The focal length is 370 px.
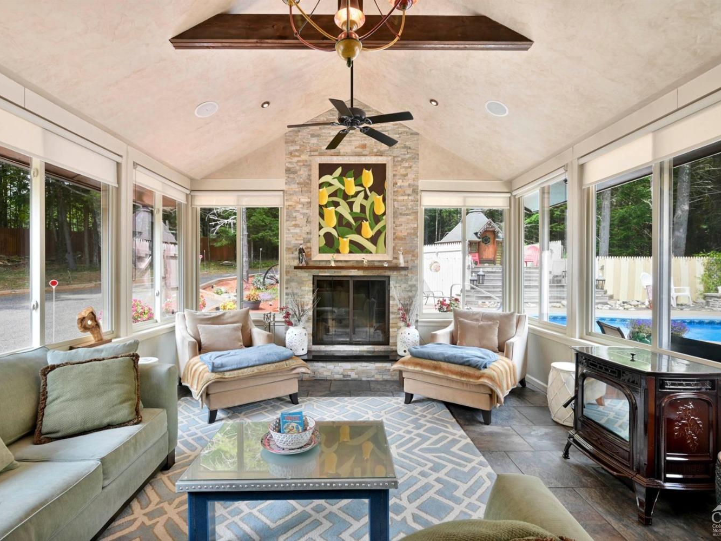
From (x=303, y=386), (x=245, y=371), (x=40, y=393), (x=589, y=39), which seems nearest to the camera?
(x=40, y=393)

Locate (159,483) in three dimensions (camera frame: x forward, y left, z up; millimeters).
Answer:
(2324, 1283, -1355)

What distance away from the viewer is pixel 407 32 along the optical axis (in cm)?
289

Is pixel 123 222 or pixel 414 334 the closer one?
pixel 123 222

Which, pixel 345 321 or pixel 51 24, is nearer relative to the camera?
pixel 51 24

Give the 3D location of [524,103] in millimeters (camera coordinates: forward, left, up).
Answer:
(3355, -1476, 1501)

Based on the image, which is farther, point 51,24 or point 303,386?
point 303,386

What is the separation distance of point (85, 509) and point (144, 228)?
3053mm

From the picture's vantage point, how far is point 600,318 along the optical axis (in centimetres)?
352

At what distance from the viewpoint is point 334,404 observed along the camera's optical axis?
12.4 ft

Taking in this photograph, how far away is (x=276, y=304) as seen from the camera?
5.17 meters

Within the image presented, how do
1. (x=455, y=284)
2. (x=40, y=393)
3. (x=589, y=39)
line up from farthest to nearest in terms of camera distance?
(x=455, y=284)
(x=589, y=39)
(x=40, y=393)

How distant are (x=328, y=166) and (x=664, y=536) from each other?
15.2 ft

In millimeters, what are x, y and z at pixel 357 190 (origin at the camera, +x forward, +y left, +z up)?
(5043, 41, 1090)

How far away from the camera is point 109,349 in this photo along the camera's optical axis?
236 cm

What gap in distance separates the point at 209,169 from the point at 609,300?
4.81 meters

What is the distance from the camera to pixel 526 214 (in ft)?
16.0

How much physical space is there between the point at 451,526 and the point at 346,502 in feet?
5.66

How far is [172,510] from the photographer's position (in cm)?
205

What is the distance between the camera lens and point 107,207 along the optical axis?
3.37 m

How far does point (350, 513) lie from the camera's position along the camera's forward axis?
2042mm

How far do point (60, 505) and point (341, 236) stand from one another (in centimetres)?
395

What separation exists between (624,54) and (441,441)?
300 cm
